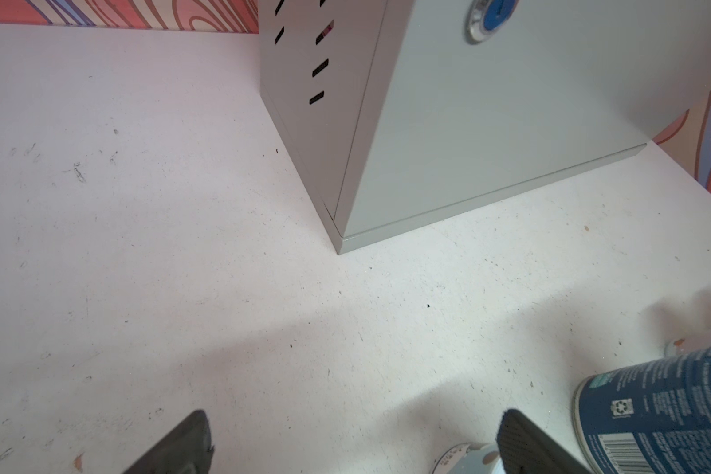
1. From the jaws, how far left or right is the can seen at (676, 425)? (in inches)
I'd say 7.3 in to the right.
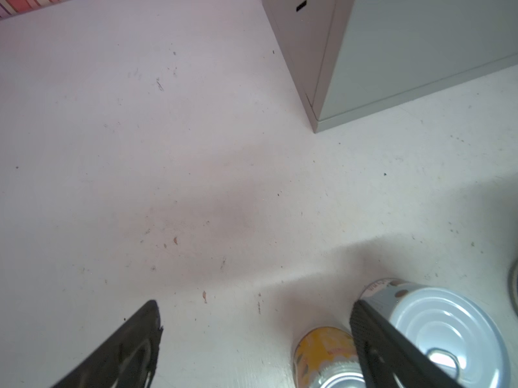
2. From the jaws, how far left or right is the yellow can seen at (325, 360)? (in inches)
I'd say 1.9 in to the right.
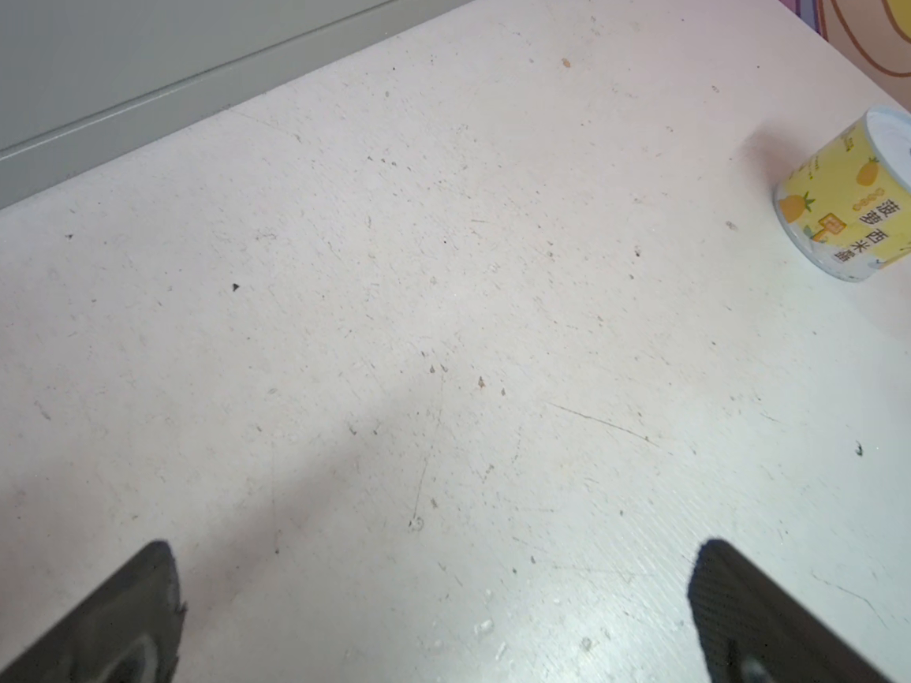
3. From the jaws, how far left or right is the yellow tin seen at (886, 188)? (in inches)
I'd say 9.4 in to the right.
